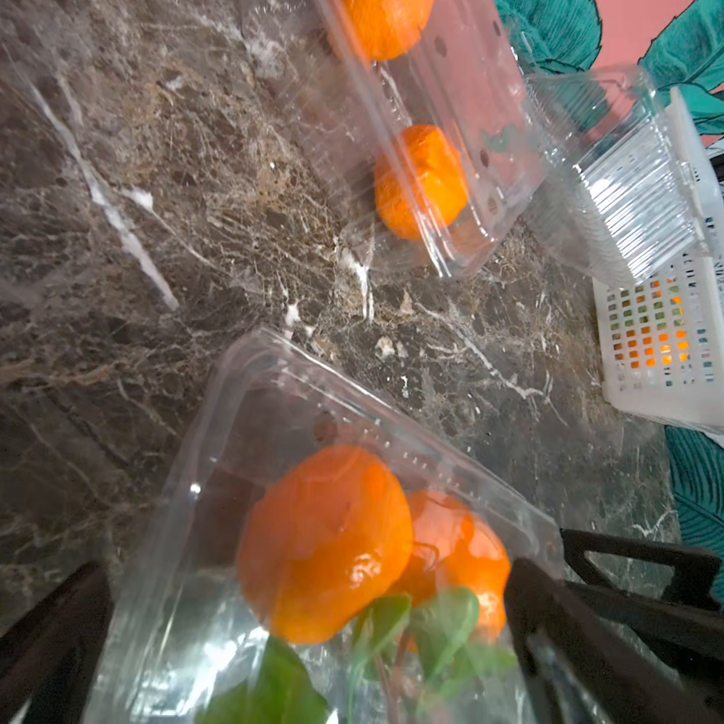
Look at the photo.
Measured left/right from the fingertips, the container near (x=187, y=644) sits 40 mm left.
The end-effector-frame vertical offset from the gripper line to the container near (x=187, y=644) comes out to 60 mm down.
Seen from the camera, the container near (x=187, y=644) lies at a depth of 140 mm.
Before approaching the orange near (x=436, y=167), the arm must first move 70 mm right and 72 mm up.
